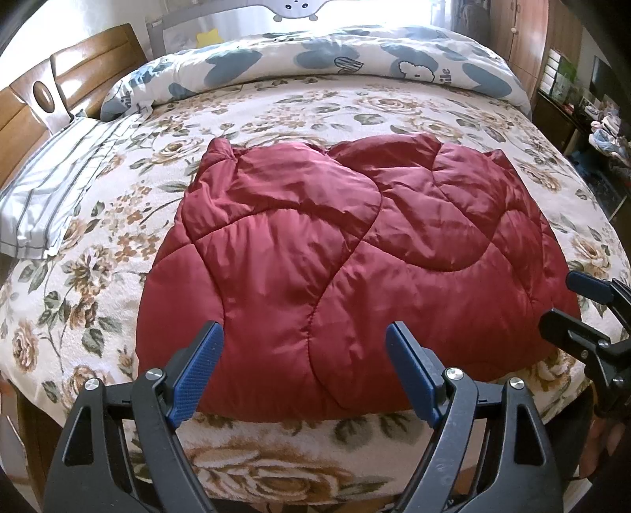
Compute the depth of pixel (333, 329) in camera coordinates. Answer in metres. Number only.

0.148

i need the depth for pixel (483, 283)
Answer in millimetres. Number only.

146

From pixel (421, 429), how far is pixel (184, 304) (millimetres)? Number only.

232

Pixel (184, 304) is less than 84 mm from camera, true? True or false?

false

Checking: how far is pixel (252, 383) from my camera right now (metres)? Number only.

0.141

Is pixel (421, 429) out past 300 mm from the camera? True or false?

false

